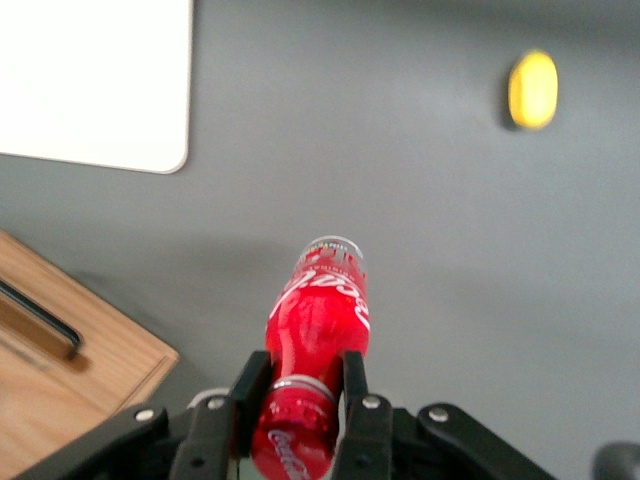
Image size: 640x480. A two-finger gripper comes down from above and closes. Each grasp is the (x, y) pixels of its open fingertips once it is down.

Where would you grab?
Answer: [[502, 92], [558, 89]]

